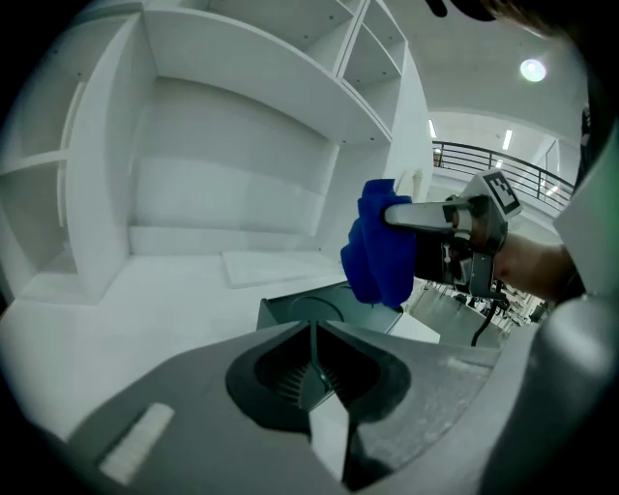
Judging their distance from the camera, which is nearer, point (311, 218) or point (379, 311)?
point (379, 311)

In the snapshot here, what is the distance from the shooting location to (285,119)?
40.7 centimetres

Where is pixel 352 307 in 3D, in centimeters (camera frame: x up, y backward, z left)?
(-10.8, -24.9, -7.5)

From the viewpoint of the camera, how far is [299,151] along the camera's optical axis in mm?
492

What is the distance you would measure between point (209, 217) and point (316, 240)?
17.83 inches

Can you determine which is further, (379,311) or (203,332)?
(379,311)

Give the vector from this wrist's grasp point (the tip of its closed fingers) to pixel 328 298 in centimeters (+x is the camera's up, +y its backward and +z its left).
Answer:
(-3.8, -14.9, -2.3)

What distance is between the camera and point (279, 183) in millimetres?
502

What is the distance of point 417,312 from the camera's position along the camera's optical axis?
2.174 meters

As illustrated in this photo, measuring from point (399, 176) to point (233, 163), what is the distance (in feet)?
3.879

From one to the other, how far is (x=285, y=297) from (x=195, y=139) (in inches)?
19.17

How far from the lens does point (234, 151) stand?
1.214ft

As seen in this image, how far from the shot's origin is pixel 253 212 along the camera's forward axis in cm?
48.9

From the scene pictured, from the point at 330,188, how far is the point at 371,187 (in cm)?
48.8

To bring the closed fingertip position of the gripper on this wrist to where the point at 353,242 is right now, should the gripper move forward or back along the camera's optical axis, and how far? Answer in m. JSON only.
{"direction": "forward", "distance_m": 0.072}

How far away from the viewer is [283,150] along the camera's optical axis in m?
0.458

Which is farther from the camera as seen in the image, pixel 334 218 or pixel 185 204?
pixel 334 218

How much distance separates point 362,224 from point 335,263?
0.446m

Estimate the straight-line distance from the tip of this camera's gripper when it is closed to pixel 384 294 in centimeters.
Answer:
9.0

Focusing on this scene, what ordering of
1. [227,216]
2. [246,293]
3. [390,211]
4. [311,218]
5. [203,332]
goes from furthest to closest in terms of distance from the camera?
[311,218], [227,216], [246,293], [203,332], [390,211]

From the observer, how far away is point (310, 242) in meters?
0.670

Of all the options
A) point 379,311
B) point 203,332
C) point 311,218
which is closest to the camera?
point 203,332

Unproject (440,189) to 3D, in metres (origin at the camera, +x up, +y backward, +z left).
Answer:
(1.585, -3.001, -3.473)

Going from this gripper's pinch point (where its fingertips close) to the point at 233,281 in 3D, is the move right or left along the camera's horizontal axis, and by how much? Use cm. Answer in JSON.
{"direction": "left", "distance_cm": 18.9}

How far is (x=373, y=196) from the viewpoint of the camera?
157 mm

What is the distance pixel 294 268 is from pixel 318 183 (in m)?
0.387

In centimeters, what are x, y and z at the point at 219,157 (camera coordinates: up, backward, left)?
(27.5, -35.2, 27.6)
